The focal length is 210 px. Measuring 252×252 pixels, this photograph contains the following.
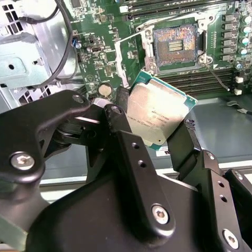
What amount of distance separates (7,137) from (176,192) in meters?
0.064

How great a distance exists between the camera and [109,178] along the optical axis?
0.252 feet

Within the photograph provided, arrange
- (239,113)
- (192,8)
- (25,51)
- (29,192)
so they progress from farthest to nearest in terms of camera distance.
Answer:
1. (239,113)
2. (192,8)
3. (25,51)
4. (29,192)

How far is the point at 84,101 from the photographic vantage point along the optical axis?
0.355ft

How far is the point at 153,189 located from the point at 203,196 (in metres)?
0.029

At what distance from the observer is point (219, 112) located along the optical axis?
301 mm

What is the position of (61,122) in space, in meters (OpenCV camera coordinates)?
(-0.029, -0.002, 0.096)

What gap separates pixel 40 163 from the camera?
0.068 meters

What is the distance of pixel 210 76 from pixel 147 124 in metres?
0.206

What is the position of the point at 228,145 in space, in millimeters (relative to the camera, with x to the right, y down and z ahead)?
(125, 23, 244)

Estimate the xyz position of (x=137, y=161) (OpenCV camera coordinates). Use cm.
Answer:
(0.5, 1.3, 8.0)

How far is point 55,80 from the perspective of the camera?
0.342m

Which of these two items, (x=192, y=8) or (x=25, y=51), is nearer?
(x=25, y=51)

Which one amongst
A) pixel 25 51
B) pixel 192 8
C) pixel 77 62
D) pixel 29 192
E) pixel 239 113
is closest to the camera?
pixel 29 192

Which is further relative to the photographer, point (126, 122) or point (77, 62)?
point (77, 62)

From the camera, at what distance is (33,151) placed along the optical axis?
7.0 cm

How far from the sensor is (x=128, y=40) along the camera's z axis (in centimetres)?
28.5

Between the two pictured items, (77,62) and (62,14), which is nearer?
(62,14)

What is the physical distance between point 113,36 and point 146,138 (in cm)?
18.9

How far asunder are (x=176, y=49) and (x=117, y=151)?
242 millimetres

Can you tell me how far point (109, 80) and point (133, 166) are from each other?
263 millimetres

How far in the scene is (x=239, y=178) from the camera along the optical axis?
0.105 m

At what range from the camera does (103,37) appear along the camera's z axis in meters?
0.286
